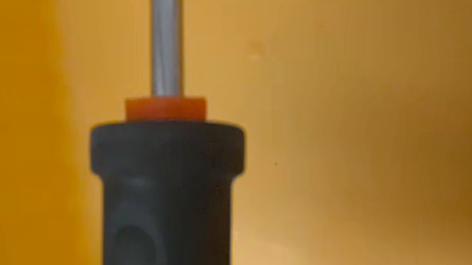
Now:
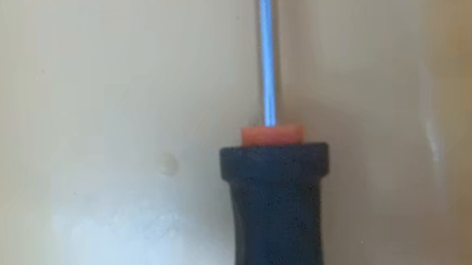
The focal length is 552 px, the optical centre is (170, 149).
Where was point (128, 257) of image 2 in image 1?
hidden
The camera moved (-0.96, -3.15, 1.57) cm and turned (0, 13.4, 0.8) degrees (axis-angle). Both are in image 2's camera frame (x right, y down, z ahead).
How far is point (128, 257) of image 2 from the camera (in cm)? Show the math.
Match in image 1: hidden, so can't triangulate
Estimated depth ≈ 15.7 cm
